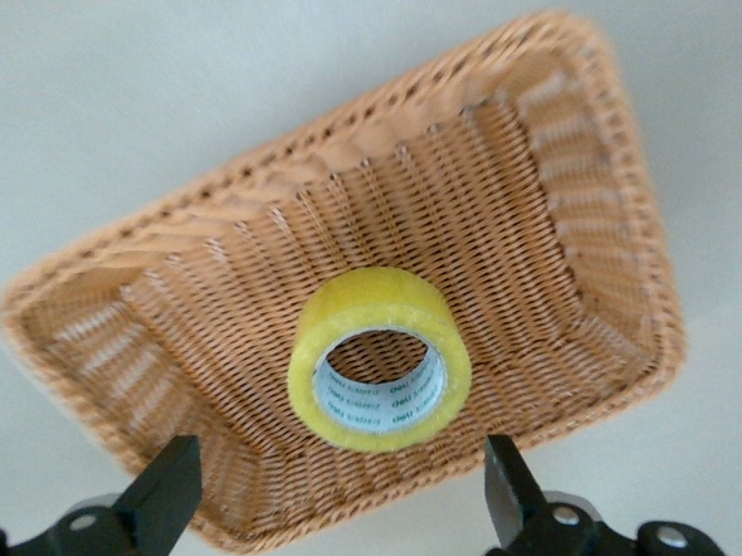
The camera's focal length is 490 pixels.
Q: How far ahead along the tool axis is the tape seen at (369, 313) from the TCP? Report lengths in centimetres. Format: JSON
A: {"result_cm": 11.3}
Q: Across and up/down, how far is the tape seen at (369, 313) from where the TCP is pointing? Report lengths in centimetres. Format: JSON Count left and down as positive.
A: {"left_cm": -0.7, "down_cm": -2.3}
